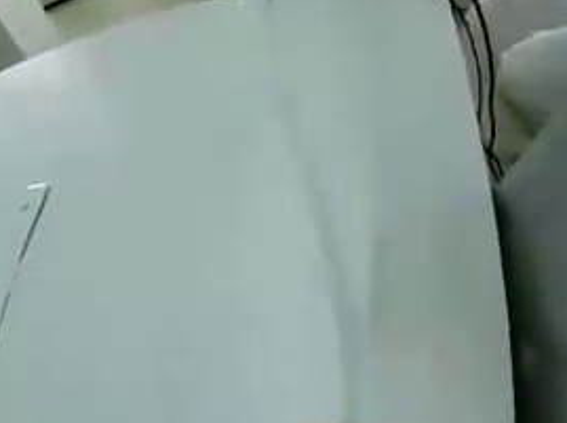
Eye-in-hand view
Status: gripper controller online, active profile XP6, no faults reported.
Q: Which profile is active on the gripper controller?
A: The active profile is XP6.
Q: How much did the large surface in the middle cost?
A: Can't tell from the photo
Q: In this picture, how far from the camera is the spot at pixel 45,72, in inches?
A: 33 inches
Q: Which one is deeper in the image, the spot at pixel 182,45 or the spot at pixel 157,337?
A: the spot at pixel 182,45
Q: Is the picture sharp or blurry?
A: Rather blurry
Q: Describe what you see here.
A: A large, pale, mostly bare surface fills the view, with dark cables and a grey shape along the right side and a thin, shiny-edged object at the left.
Q: Compute the depth of the white table at 121,335 in camera coordinates. Give it in inches.
A: 16 inches
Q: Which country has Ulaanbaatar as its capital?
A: Ulaanbaatar is the capital of Mongolia.
